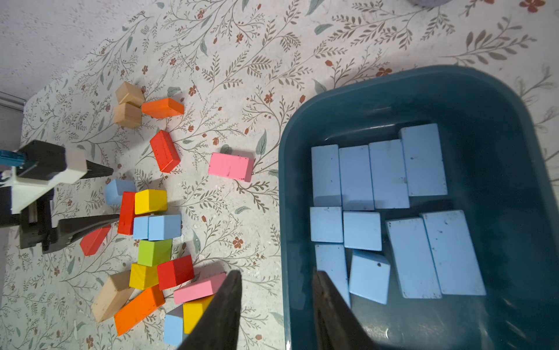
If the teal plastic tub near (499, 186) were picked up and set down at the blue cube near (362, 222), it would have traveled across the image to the left.
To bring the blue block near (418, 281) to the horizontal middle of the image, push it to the left.
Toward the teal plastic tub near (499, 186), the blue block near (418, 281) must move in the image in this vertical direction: up.
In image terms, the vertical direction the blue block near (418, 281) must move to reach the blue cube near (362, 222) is up.
